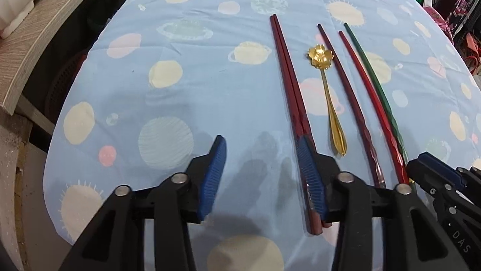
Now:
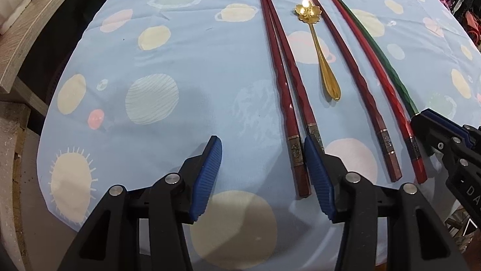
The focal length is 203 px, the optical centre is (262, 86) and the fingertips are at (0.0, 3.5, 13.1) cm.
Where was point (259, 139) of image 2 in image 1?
[271, 189]
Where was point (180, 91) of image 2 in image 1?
[194, 138]
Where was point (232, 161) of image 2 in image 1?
[244, 205]
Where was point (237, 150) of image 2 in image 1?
[250, 197]
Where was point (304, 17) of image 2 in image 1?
[317, 63]
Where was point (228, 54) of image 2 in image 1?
[242, 101]
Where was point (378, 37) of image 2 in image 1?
[385, 83]
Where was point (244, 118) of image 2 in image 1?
[257, 169]
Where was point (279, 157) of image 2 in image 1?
[290, 205]
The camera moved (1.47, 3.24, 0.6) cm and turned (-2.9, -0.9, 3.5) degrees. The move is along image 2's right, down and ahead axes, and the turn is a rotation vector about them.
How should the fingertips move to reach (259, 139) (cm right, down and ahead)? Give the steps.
Same point in image 1: (271, 189)
Lens distortion: too large to triangulate
Depth by eye: about 12.9 cm
Right of the camera = (x - centre x) * depth / focal length = (259 - 262) * 12.9 / 203 = -0.2 cm
Down from the camera = (y - centre y) * depth / focal length = (139 - 86) * 12.9 / 203 = 3.4 cm
Offset = (right, down, depth) - fingertips = (-0.2, 3.4, 12.9) - (0.0, 3.5, 13.1) = (-0.2, -0.1, -0.2) cm
Would closing now pinch that exact spot? yes
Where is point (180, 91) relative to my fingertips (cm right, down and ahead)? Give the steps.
Same point in image 1: (194, 138)
Lens distortion: too large to triangulate
Depth by eye: about 14.6 cm
Right of the camera: about -6.2 cm
Down from the camera: about 0.4 cm
Offset = (right, down, depth) - fingertips = (-6.2, 0.4, 14.6) - (0.0, 3.5, 13.1) = (-6.2, -3.1, 1.5) cm
Would closing now pinch that exact spot? no
